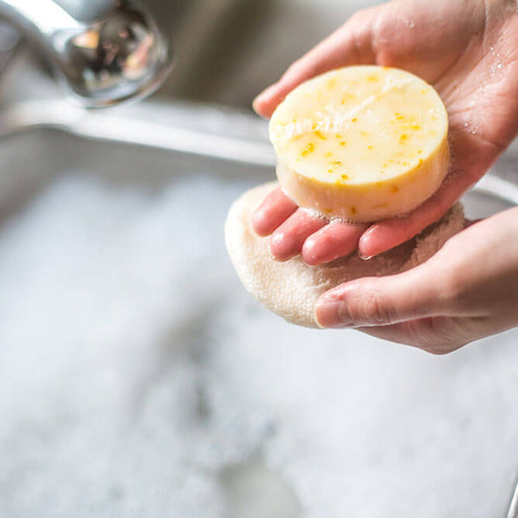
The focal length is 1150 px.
The beige sponge located at (312, 280) is at a depth of 54.0 cm.
The yellow soap bar located at (361, 144) is at a depth of 51.6 cm.
The point at (340, 438) is at a depth of 62.3 cm.
The point at (256, 332) is at a depth of 67.0 cm.
The point at (243, 388) is at a depth of 65.4 cm.
